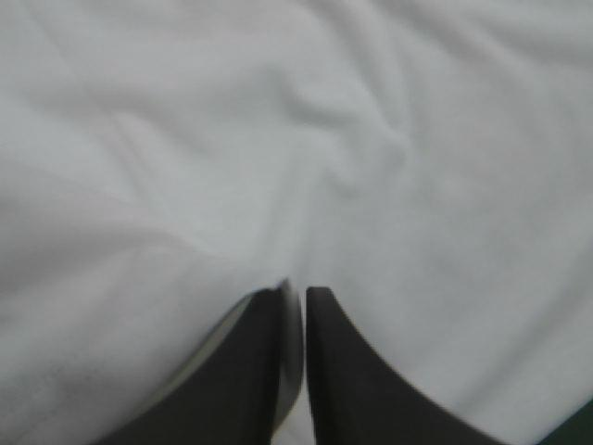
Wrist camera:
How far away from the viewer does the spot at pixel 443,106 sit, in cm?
Roughly 19.7cm.
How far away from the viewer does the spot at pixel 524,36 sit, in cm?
Roughly 20.8cm.
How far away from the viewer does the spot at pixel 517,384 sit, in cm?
Roughly 20.0cm.
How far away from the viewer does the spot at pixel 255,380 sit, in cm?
Roughly 7.5cm.
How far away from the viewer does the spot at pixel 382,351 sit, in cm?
Roughly 18.2cm.
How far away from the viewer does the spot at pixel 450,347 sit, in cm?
Roughly 19.1cm.
